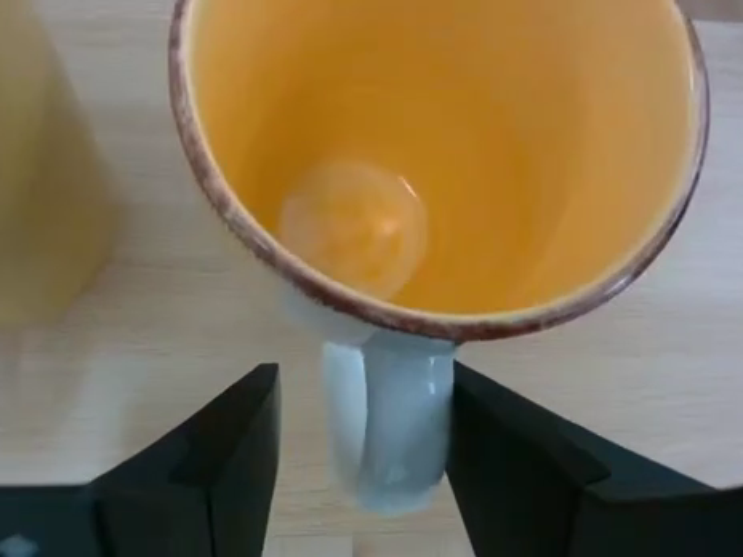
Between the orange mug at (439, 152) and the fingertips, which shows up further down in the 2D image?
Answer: the fingertips
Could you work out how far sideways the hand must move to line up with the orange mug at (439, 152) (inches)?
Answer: 0.8 right
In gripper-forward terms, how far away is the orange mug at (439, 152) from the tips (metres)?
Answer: 0.022
